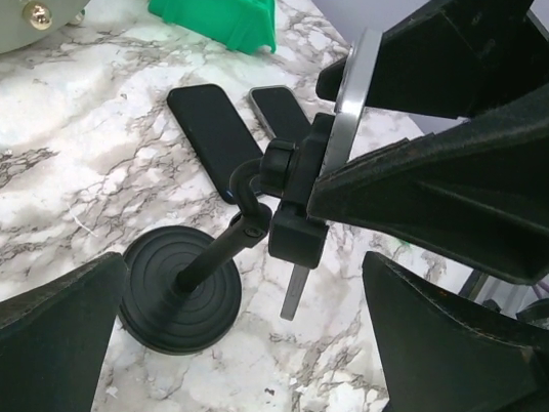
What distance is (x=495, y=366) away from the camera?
67mm

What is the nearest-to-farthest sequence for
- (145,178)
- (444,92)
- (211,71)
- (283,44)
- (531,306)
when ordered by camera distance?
(444,92) → (145,178) → (531,306) → (211,71) → (283,44)

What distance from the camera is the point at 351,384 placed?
39.1 cm

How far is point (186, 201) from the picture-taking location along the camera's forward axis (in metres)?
0.40

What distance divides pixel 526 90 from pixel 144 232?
0.30 m

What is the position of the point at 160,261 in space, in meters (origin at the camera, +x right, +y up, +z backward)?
(-0.098, -0.048, -0.341)

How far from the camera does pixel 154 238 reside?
1.154 feet

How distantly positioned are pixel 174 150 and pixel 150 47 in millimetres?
150

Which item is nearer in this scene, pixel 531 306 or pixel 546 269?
pixel 546 269

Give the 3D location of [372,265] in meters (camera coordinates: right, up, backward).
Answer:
(0.034, -0.021, -0.139)

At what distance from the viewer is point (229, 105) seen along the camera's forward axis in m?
0.48

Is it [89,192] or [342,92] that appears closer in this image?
[342,92]

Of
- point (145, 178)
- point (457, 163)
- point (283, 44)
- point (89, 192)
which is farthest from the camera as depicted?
point (283, 44)

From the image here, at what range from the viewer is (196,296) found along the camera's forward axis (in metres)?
0.34

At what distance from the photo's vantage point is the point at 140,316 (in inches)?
12.18

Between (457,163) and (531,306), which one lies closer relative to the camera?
(457,163)

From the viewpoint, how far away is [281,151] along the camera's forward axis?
177 millimetres

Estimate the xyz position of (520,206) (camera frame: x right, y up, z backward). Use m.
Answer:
(0.075, 0.000, -0.124)

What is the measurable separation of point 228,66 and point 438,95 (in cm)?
38.9

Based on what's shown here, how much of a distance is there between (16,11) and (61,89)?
0.251 feet

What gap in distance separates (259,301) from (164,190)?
14.3cm

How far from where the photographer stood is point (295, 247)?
0.16 meters
